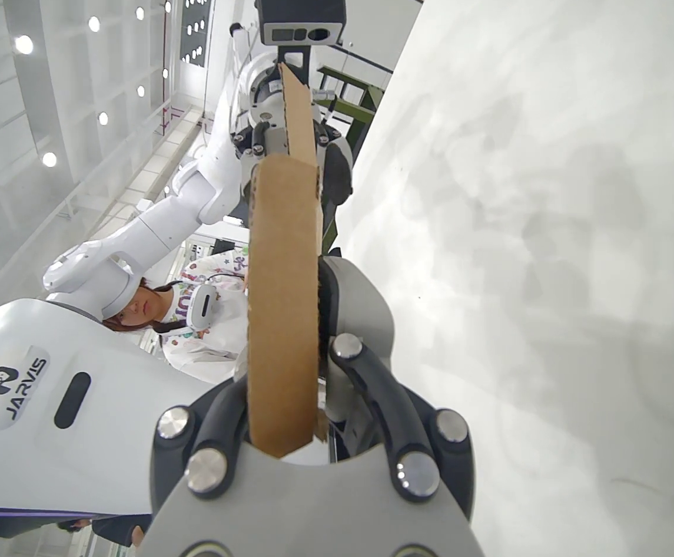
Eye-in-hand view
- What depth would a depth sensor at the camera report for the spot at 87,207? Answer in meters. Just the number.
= 4.505
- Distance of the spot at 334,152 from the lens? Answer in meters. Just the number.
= 0.277
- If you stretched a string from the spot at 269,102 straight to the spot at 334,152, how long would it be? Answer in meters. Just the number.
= 0.081
